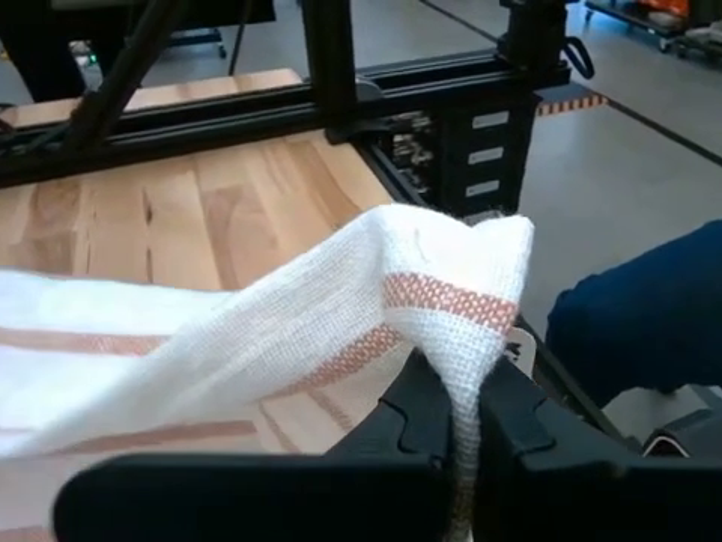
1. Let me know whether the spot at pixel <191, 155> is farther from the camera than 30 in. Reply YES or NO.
NO
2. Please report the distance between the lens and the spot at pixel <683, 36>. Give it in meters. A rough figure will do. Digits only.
2.97
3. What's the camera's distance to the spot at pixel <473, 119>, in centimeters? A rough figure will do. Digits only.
52
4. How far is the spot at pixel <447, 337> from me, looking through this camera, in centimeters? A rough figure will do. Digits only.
9
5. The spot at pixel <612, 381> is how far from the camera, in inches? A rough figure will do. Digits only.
28
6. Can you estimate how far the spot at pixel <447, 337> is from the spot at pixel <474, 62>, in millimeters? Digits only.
529
